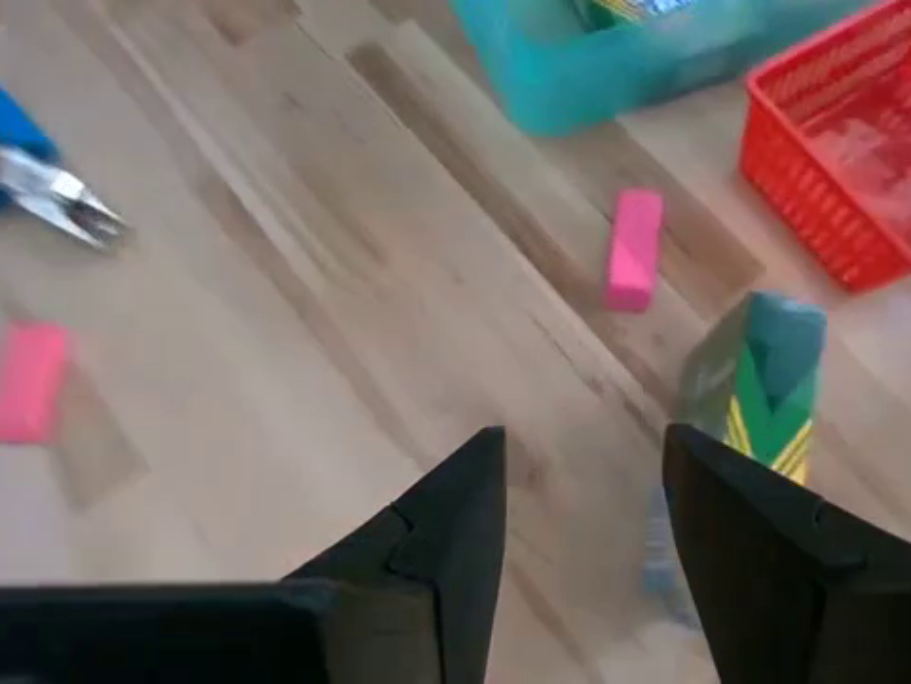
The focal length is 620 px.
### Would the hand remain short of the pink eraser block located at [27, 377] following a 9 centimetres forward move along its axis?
yes

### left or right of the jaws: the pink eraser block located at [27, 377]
left

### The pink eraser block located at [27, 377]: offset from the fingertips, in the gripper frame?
22.4 centimetres left, 4.7 centimetres down and 13.9 centimetres forward

